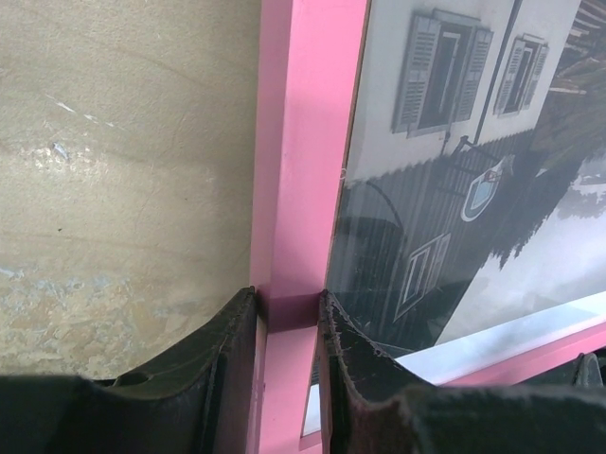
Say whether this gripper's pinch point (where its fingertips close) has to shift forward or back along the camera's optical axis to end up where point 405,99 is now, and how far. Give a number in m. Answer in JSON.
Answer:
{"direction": "back", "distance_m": 0.019}

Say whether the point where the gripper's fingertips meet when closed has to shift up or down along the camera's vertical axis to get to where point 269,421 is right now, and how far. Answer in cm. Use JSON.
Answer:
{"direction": "down", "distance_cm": 5.0}

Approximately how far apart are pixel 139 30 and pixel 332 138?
106 mm

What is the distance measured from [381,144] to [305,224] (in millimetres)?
38

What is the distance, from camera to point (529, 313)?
0.782 feet

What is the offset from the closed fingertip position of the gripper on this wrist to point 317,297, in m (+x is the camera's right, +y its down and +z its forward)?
(0.010, -0.002, -0.012)

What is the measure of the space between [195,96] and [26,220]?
9.7cm

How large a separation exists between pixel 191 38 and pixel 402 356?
0.176m

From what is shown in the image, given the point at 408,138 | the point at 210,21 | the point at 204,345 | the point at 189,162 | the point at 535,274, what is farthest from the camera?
the point at 535,274

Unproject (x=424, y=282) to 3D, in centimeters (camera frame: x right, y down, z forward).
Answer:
(5.4, 2.5, 18.0)

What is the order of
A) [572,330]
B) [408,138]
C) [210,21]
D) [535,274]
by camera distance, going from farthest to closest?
[572,330], [535,274], [210,21], [408,138]

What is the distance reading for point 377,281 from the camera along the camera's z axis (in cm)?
16.5

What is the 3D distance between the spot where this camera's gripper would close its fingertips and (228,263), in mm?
84

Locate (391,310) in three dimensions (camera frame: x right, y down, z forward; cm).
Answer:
(3.9, 3.7, 17.9)

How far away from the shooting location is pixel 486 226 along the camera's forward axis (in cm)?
18.1

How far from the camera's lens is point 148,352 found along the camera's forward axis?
9.55 inches

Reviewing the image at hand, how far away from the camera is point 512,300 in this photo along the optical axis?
0.222m

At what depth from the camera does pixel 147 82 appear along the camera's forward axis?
17.2cm

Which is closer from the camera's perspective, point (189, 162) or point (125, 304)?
point (189, 162)

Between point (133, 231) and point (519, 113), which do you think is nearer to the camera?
point (519, 113)

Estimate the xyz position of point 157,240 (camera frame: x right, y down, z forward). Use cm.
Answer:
(-7.4, 0.7, 20.9)

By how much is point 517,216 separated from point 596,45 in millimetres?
75

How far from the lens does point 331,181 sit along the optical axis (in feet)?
0.375

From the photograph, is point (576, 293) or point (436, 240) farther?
point (576, 293)

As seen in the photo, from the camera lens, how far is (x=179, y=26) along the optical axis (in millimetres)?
165

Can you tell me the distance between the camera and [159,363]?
8.1 centimetres

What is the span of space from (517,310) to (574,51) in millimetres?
139
